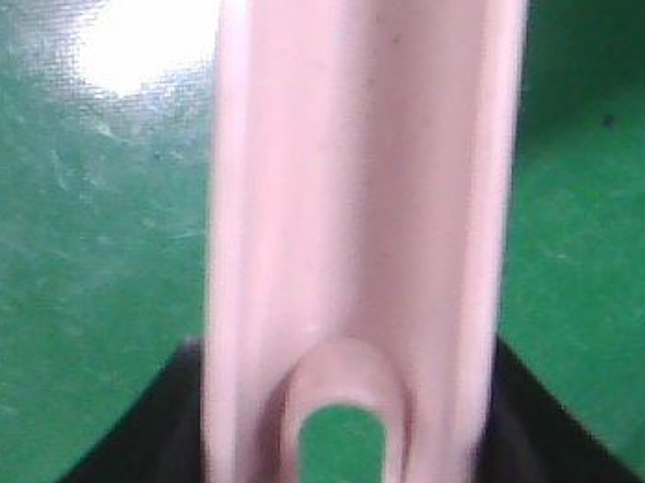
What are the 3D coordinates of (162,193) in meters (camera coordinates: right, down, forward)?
(-0.033, -0.010, 0.189)

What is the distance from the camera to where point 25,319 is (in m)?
0.211

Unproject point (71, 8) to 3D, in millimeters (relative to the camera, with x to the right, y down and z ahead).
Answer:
(-46, -43, 169)

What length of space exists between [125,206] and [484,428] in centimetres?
11.4

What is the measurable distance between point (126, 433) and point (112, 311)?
11.9 centimetres

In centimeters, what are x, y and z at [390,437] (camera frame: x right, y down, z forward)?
(0.8, 2.2, 10.5)

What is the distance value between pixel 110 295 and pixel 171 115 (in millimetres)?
48

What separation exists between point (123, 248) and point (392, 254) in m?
0.097

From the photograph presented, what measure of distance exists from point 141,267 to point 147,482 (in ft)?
0.397

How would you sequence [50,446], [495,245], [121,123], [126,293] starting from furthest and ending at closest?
[50,446] → [126,293] → [121,123] → [495,245]

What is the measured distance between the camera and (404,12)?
109 millimetres

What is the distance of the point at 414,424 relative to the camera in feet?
0.307

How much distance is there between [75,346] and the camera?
21.4 centimetres

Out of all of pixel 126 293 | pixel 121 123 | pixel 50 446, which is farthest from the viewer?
pixel 50 446

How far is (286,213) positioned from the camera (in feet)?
0.375

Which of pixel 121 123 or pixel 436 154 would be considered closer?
pixel 436 154

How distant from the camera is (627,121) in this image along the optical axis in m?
0.171

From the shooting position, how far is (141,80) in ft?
0.576

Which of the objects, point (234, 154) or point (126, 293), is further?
point (126, 293)

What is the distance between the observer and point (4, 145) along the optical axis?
0.610ft

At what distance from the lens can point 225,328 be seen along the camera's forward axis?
4.00 inches

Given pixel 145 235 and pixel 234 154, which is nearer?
pixel 234 154
